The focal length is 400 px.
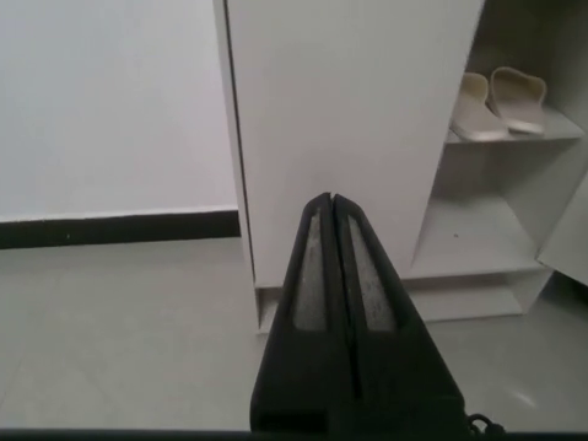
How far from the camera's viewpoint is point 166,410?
725 millimetres

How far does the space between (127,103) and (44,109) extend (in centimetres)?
16.1

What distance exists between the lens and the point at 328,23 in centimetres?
43.6

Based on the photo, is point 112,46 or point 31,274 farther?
point 31,274

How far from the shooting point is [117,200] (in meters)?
0.940

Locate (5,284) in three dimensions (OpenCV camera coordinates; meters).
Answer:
(-0.664, 0.147, 0.923)

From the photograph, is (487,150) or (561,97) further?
(487,150)

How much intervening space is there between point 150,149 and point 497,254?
0.748m

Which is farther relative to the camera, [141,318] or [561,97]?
[141,318]

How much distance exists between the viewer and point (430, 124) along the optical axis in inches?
20.97

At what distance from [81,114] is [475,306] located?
2.991 feet

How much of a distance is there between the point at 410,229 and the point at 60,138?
2.358 feet

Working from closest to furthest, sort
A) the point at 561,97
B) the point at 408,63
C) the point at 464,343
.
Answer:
1. the point at 408,63
2. the point at 561,97
3. the point at 464,343

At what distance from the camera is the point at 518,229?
0.834m

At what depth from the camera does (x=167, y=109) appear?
31.90 inches

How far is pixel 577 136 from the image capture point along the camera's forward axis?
2.159 ft

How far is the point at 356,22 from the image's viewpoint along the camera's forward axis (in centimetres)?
43.9

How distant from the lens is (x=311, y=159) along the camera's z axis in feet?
1.791

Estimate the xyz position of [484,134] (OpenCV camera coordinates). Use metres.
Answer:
(0.293, -0.133, 0.614)

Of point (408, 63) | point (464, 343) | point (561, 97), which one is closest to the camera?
point (408, 63)

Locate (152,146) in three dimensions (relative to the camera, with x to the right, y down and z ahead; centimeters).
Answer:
(-30.1, -15.7, 86.0)

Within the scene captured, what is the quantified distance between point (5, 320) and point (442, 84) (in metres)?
0.962

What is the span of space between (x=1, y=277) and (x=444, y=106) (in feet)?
3.322
